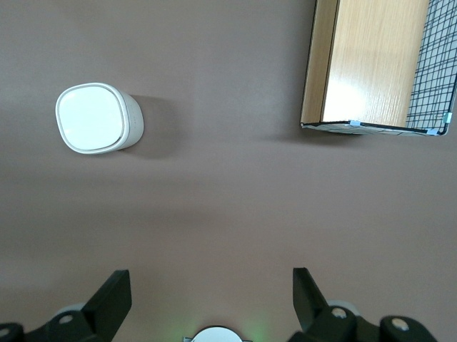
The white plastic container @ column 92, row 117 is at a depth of 0.514 m.
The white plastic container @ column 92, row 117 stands 0.133 m high.
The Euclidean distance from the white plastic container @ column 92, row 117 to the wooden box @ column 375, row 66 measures 0.532 m.
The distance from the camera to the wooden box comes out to 0.498 m.
